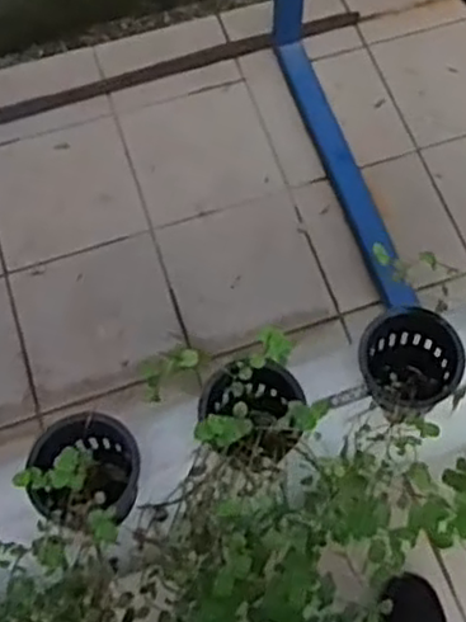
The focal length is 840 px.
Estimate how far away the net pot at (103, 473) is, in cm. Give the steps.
Endpoints: (25, 468), (140, 467)
Physical size ≈ 8.3 cm
Size in pixels = √((140 - 25)² + (468 - 467)²) = 115 px
Depth = focal length · physical size / size in pixels = 840 · 8.3 / 115 = 60.6 cm
